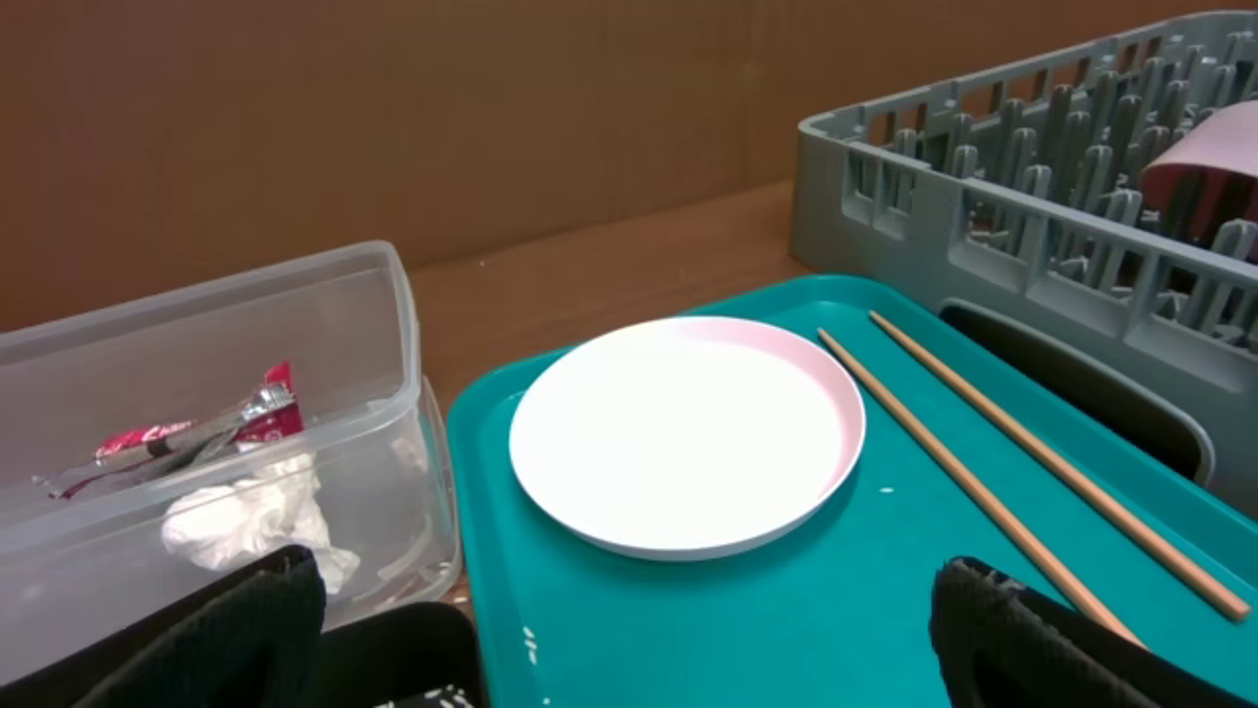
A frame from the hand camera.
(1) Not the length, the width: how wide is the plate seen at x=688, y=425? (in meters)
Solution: 0.184 m
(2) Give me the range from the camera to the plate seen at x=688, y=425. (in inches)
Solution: 13.8 in
